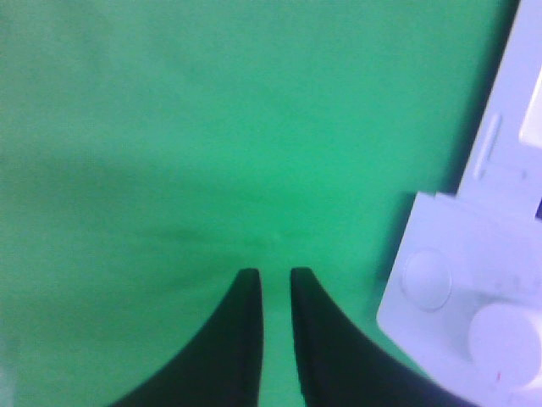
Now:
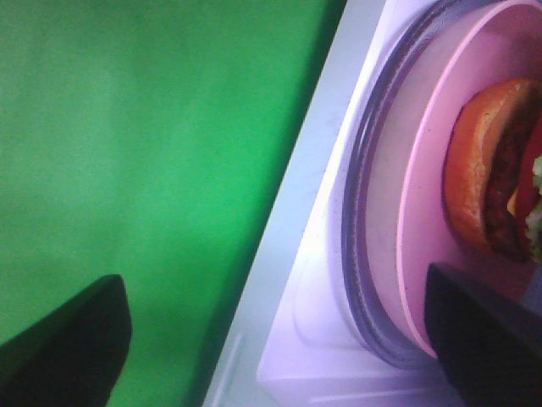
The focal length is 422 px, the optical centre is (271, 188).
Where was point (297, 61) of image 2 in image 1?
out of view
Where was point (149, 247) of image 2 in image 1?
[421, 31]
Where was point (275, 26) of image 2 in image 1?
out of view
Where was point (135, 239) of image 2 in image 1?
[411, 24]
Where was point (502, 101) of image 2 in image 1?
out of view
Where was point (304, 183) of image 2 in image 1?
out of view
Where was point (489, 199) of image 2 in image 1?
out of view
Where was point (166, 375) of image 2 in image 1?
[434, 140]
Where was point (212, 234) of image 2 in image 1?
[465, 23]
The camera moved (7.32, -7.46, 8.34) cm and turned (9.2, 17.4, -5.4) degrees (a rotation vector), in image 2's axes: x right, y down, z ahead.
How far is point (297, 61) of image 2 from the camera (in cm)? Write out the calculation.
Match in image 1: out of view, so can't triangulate
Depth: about 24.4 cm
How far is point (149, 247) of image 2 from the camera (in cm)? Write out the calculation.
Match in image 1: (421, 31)
Lens distortion: small
Corrected for the turn = (421, 31) rotated by (-9.2, -17.4, 5.4) degrees = (293, 119)
Shift in x = 293 - 149 = 144 px
Pixels from centre = 293 - 271 = 22 px
Depth = (focal length * move right - pixels from centre * move ahead) / shift = (422 * 7.32 - 22 * 8.34) / 144 = (3089.04 - 183.48) / 144 = 2905.56 / 144 = 20.2 cm
